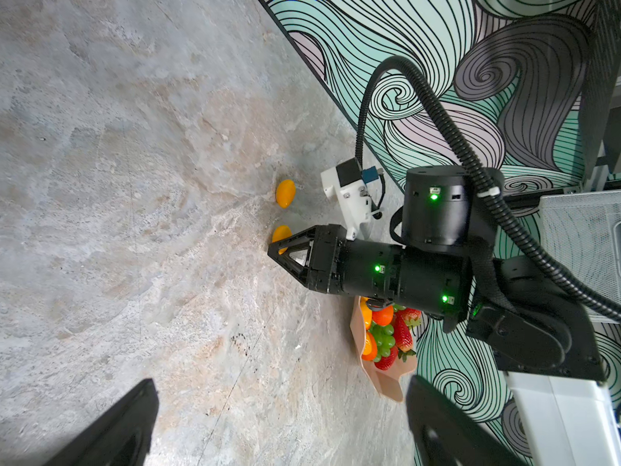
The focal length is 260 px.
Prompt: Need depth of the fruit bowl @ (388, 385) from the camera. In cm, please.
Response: 46.7 cm.

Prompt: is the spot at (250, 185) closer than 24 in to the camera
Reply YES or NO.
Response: YES.

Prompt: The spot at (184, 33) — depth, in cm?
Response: 26.9 cm.

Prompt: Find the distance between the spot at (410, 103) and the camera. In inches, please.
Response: 22.2 in.

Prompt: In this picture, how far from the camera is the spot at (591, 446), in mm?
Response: 202 mm.

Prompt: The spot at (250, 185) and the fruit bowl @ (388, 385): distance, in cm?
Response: 39.7 cm.

